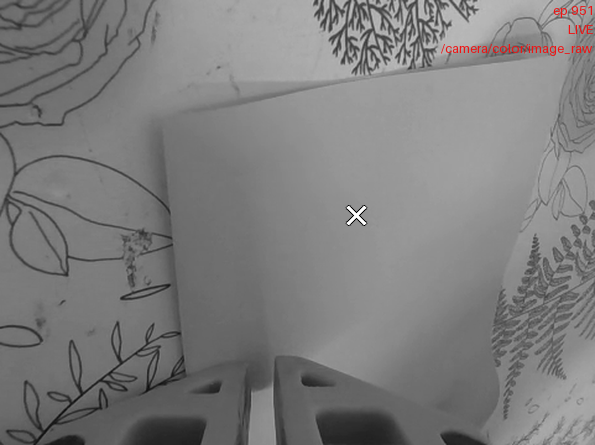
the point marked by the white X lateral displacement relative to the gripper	19 millimetres right
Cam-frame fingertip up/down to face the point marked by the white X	up
